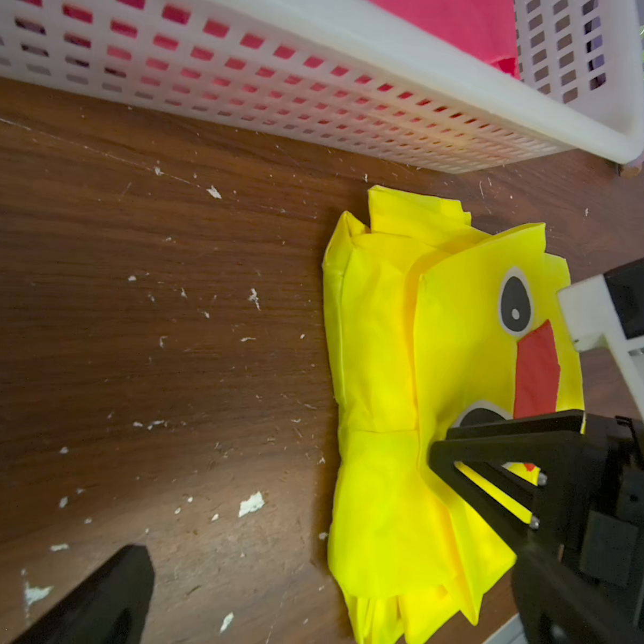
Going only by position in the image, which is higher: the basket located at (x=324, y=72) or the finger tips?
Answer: The basket located at (x=324, y=72).
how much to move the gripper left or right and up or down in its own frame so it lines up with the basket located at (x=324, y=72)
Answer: 0.3 centimetres left; 11.0 centimetres up.
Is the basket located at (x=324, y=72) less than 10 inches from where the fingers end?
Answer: Yep.
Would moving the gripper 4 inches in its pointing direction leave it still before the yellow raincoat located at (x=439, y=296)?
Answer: Yep.
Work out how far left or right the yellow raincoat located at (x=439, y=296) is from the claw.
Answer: 6.5 centimetres right.
